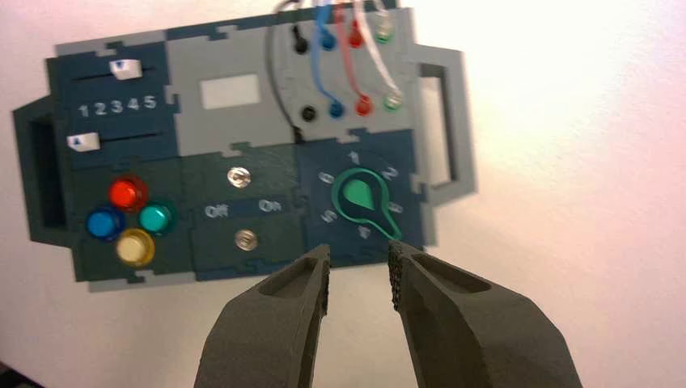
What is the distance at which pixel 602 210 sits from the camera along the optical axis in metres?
0.362

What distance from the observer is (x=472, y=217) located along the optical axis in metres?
0.370

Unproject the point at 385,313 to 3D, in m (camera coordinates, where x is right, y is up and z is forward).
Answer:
(0.049, -0.133, 0.377)

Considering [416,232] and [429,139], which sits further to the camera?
[429,139]

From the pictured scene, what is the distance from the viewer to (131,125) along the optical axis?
29.7 centimetres

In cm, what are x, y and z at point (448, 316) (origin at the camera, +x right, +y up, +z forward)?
(2.6, -3.1, 8.4)

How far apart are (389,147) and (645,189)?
293 millimetres

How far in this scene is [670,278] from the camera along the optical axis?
1.184 ft

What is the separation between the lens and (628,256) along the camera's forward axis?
36.2cm

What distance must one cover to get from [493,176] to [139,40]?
0.364 m

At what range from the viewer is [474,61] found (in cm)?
36.5

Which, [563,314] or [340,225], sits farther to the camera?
[563,314]

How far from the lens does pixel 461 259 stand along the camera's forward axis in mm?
372

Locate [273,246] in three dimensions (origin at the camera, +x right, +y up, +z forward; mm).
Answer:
(-57, -47, 294)

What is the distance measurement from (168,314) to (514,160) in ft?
1.381

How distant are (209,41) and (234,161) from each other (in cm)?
10.4

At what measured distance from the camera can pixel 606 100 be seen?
1.180 ft

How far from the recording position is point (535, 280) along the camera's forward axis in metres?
0.368

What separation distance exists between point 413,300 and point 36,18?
20.37 inches

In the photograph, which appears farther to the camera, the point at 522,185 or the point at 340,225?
the point at 522,185

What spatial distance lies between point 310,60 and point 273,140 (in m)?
0.074
